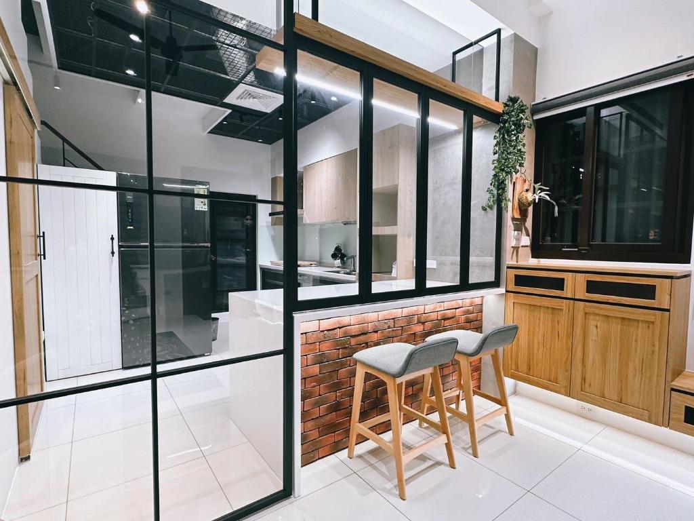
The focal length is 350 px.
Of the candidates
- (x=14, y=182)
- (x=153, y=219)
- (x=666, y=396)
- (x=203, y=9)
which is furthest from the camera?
(x=666, y=396)

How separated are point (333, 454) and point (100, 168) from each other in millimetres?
2231

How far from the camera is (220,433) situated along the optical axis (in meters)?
2.13

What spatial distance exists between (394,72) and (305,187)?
1.08 metres

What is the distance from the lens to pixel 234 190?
1.89 metres

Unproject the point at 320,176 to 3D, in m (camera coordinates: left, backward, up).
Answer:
(0.18, -2.37, 0.57)

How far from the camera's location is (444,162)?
298 cm

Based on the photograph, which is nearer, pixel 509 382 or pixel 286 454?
pixel 286 454

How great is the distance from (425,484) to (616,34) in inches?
154

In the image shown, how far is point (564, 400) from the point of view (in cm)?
308

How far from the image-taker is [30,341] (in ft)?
4.74

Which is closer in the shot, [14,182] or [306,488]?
[14,182]

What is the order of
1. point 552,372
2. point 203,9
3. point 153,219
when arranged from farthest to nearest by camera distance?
point 552,372
point 203,9
point 153,219

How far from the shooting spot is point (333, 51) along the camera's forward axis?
2148 millimetres

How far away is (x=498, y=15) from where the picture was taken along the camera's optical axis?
3.05 meters

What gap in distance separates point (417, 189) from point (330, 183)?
0.71 metres

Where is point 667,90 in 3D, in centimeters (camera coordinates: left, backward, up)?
(-262, -286, 139)

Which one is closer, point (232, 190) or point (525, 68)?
point (232, 190)

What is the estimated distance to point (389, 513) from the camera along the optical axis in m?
1.94

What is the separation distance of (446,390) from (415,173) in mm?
1992

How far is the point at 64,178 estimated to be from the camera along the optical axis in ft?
4.59

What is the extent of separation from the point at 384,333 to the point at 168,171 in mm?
1847

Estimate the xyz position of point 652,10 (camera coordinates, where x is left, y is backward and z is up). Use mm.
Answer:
(-2459, -2820, 2012)
